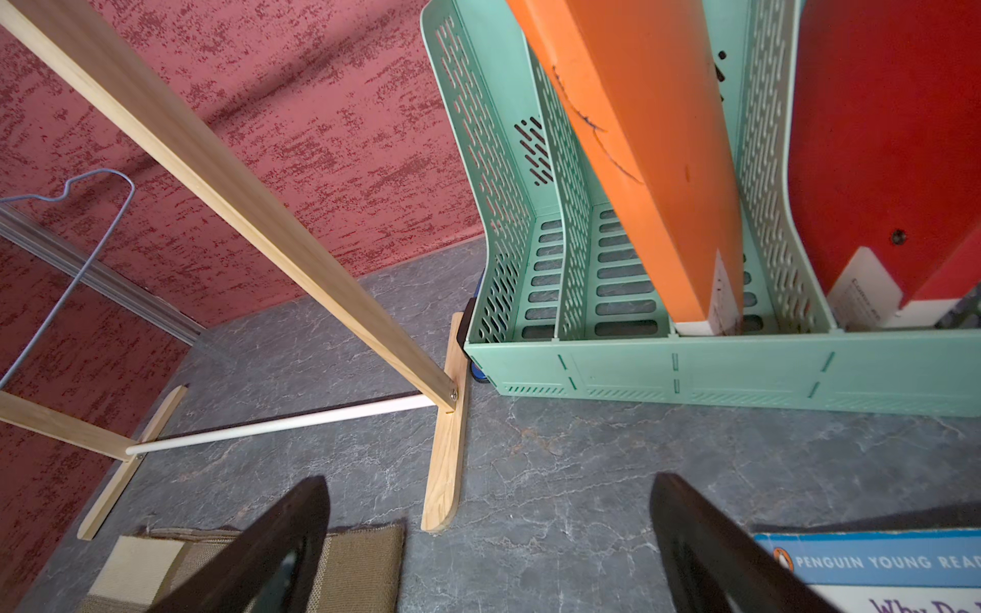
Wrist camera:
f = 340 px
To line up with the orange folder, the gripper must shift right.
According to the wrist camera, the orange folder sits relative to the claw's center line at 11.1 cm up.
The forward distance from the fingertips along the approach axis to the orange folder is 11.9 cm.
